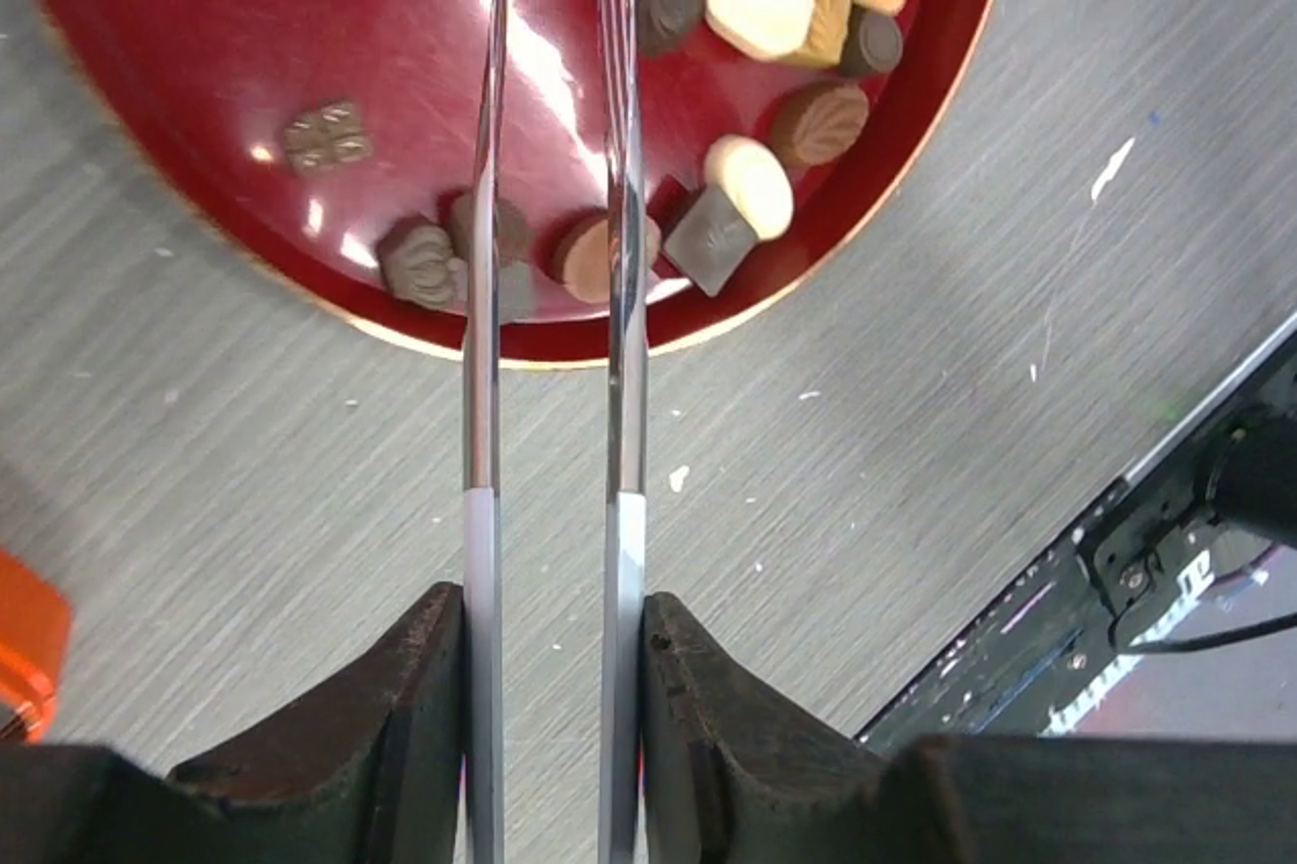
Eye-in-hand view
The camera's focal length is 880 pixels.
- width of the oval tan chocolate at (828, 110) in scene: 0.034 meters
- camera-nearest of the red dish and the cream oval candy at (743, 167): the red dish
